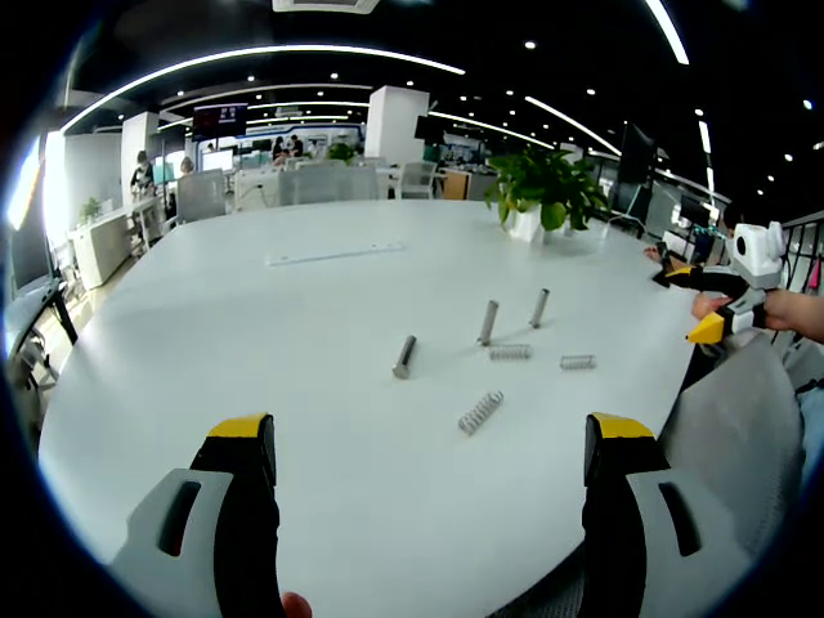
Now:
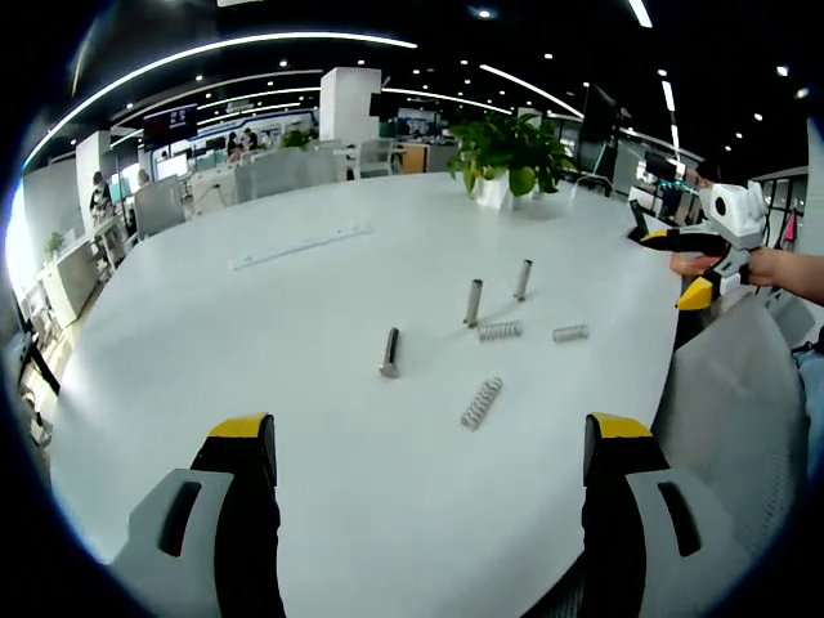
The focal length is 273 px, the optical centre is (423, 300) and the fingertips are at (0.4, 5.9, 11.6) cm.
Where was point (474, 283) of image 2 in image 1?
[490, 305]
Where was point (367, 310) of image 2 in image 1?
[389, 319]
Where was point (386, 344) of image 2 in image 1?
[402, 349]
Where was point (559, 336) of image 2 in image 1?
[566, 363]
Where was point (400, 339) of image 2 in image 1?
[416, 347]
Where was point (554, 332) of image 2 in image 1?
[562, 359]
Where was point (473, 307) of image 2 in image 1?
[487, 327]
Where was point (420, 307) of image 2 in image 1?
[437, 323]
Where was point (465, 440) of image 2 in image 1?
[464, 447]
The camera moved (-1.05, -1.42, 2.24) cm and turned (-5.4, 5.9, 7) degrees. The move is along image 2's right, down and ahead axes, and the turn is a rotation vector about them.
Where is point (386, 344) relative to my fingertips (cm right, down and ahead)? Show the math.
Match in image 1: (402, 349)
Lens distortion: small
Corrected for the turn = (402, 349) rotated by (5.4, -5.9, -7) degrees = (378, 327)
Disparity in y = 327 - 344 = -17 px
Pixels from centre = 327 - 300 = 27 px
Depth = (focal length * move down - pixels from centre * move ahead) / disparity = (273 * (-1.42) - 27 * 2.24) / (-17) = (-387.66 - 60.48) / (-17) = -448.14 / (-17) = 26.4 cm
Right of the camera = (x - centre x) * depth / focal length = (386 - 423) * 26.4 / 273 = -3.6 cm
Down from the camera = (y - centre y) * depth / focal length = (344 - 300) * 26.4 / 273 = 4.3 cm
Offset = (right, down, depth) - fingertips = (-3.6, 4.3, 26.4) - (0.4, 5.9, 11.6) = (-4.0, -1.6, 14.8) cm
Between the fingers? no
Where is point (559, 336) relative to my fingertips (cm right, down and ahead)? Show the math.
Match in image 1: (566, 363)
Lens distortion: too large to triangulate
Depth by eye ≈ 28.7 cm
Right of the camera ≈ 15.8 cm
Down from the camera ≈ 4.2 cm
Offset = (right, down, depth) - fingertips = (15.8, 4.2, 28.7) - (0.4, 5.9, 11.6) = (15.4, -1.7, 17.1) cm
Between the fingers? no
